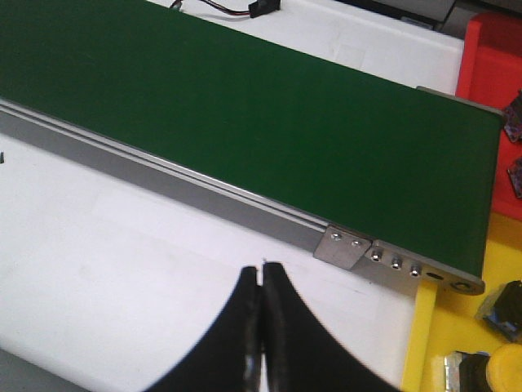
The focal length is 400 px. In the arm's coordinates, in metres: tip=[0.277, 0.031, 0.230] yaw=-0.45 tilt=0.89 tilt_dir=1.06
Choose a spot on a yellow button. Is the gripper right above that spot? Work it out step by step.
Yellow button: pixel (504, 365)
Spot straight below the gripper: (246, 374)
Gap right in the picture: about 0.154 m
Gap up in the picture: about -0.003 m
Picture right, in the arm's axes = (cos(yaw), sin(yaw)) = (cos(-0.45), sin(-0.45)) = (0.900, -0.435)
Picture up, in the arm's axes = (-sin(yaw), cos(yaw)) = (0.435, 0.900)
Move = gap right * picture right + gap up * picture up = 0.154 * (0.900, -0.435) + (-0.003) * (0.435, 0.900) = (0.137, -0.070) m
Goal = tip + move = (0.277, 0.031) + (0.137, -0.070) = (0.414, -0.039) m
Length of the move = sqrt(0.137^2 + (-0.070)^2) = 0.154 m
Lined up (within 0.02 m)? 0.154 >= 0.02, so no
